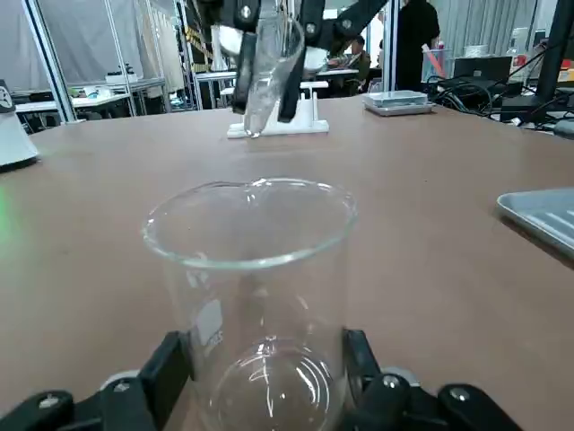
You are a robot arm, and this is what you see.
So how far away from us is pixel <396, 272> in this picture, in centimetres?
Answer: approx. 25.2 cm
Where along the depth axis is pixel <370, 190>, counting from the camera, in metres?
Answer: approx. 0.407 m
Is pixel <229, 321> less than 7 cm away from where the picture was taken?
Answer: nope
